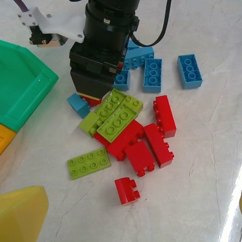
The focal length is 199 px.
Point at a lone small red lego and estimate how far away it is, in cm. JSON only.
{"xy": [127, 191], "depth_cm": 25.7}
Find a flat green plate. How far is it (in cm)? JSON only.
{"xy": [88, 163], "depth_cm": 30.9}
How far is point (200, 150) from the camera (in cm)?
31.9
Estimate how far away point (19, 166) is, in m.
0.32
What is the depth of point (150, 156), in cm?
28.7
